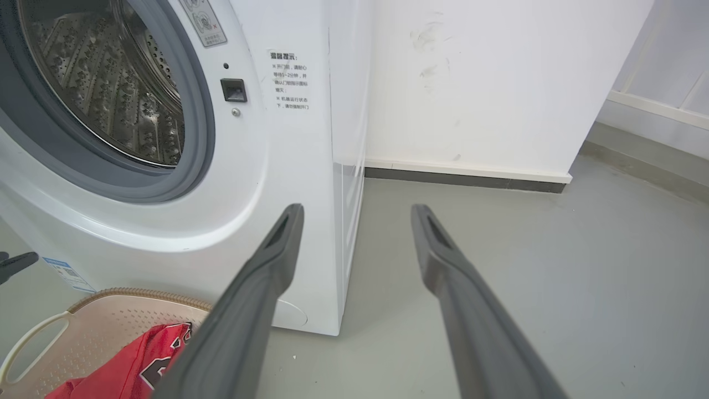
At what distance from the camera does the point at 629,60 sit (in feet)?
3.322

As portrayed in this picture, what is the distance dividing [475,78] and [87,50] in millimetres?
914

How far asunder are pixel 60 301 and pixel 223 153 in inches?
26.33

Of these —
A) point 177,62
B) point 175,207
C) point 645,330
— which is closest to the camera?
point 177,62

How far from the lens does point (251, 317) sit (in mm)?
66

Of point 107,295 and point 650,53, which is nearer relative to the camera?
point 107,295

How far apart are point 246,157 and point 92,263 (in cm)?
43.5

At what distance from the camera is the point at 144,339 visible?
1.394 ft

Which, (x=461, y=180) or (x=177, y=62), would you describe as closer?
(x=177, y=62)

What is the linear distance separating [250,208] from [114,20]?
624 mm

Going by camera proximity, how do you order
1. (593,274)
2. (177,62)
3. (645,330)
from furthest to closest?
(593,274)
(645,330)
(177,62)

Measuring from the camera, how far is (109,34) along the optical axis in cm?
56.8

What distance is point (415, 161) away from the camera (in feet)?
3.099

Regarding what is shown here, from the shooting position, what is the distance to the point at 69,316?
1.379 ft

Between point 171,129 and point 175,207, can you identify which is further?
point 171,129

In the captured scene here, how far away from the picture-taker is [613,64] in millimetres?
682

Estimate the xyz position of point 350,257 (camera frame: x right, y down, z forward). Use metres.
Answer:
(-0.005, 0.143, 0.633)

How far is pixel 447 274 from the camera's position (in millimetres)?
80

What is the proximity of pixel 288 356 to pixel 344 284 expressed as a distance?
17.7 centimetres

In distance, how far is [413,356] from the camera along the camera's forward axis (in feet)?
1.701

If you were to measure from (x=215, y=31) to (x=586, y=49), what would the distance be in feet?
2.886

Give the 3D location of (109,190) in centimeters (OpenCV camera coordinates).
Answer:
(-35.2, -0.7, 38.6)

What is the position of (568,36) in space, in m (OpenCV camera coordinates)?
(0.547, -0.405, 0.664)
